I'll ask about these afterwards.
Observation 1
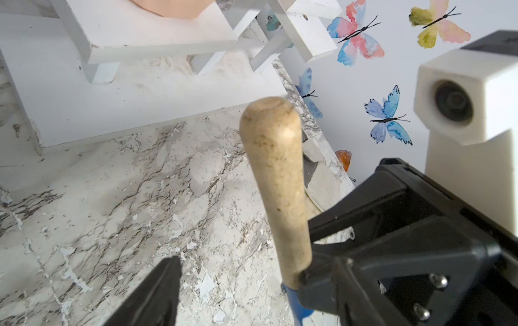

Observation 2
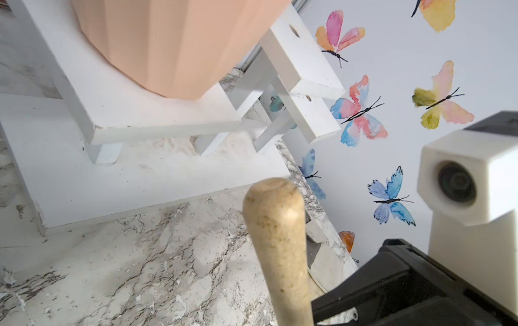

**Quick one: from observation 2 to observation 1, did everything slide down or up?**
up

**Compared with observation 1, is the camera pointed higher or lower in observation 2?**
higher

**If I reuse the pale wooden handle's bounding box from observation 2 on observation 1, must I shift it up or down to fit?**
up

